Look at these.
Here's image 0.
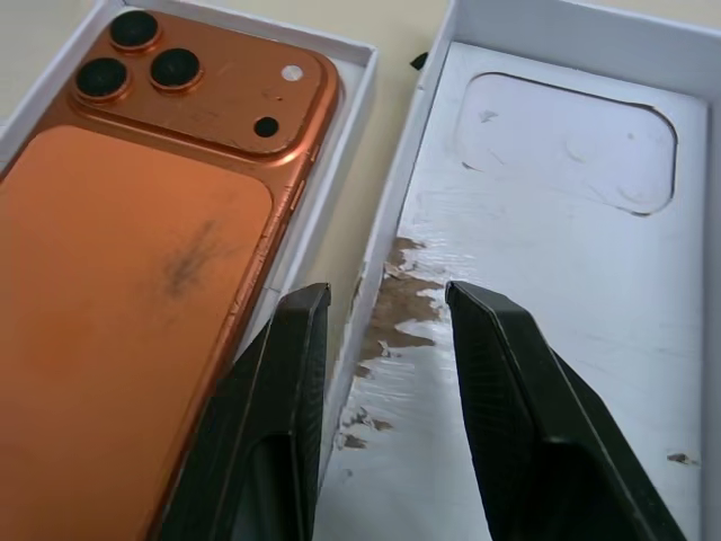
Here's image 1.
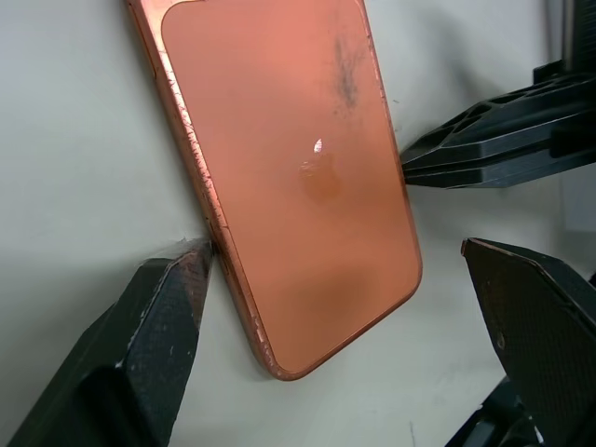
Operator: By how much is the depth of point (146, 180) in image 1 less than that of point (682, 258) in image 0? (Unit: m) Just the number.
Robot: 0.038
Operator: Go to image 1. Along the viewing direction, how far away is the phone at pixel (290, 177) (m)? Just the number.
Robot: 0.101
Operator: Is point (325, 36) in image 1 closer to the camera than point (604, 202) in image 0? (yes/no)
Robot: yes
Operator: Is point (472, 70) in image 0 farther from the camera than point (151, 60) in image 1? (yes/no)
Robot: yes
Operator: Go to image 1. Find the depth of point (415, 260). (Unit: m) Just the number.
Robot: 0.133
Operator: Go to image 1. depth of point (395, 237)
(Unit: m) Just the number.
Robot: 0.126
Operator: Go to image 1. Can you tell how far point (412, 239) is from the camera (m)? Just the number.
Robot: 0.131
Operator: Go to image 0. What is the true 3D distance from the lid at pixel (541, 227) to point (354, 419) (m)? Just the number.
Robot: 0.078
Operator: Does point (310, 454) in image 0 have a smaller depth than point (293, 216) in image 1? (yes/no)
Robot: yes
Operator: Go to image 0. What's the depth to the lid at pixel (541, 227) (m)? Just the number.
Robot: 0.131
